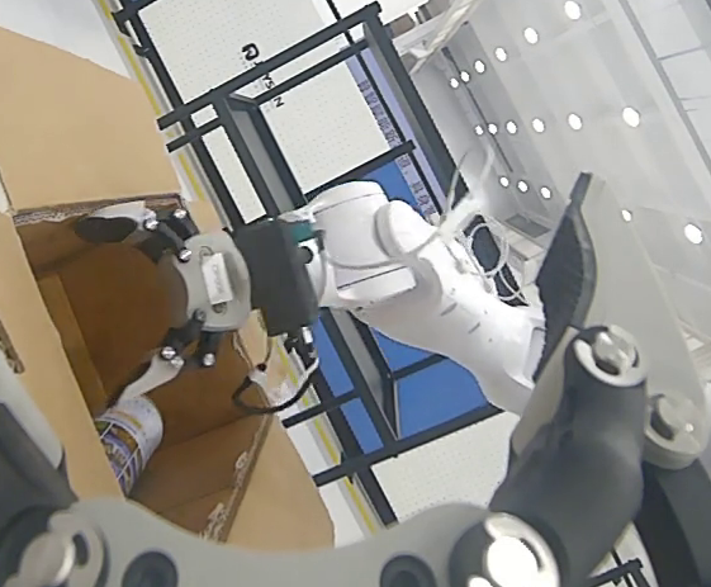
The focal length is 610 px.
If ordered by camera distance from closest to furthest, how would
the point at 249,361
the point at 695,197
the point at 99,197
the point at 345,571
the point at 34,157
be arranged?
the point at 345,571, the point at 34,157, the point at 99,197, the point at 249,361, the point at 695,197

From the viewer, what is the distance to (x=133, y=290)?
596 millimetres

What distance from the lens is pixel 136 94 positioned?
21.28 inches

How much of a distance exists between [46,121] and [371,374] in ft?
3.52

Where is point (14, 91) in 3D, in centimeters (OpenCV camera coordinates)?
(-20.3, -11.6, 32.6)

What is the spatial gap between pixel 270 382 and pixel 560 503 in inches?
22.82

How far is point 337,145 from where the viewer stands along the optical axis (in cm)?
328.4

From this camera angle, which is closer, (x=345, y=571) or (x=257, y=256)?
(x=345, y=571)

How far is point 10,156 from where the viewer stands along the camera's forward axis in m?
0.31

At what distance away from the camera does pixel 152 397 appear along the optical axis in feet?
2.04

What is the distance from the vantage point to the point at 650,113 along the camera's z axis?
18.994 feet

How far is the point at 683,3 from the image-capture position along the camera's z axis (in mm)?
4767

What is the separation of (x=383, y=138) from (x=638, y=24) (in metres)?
3.33

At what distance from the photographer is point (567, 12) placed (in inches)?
224.11

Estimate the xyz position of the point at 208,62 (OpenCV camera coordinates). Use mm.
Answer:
(-818, -1275, 3192)

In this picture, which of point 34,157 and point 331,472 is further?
point 331,472

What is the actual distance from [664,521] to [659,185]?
6786 millimetres

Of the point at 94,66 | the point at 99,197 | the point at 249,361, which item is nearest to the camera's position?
the point at 99,197

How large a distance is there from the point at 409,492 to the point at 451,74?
4.17m

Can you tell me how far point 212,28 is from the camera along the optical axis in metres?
3.14

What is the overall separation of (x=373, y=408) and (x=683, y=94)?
5.24 meters

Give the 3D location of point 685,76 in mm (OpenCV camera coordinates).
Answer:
(2811, -1812, 5141)

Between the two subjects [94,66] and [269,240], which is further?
[94,66]
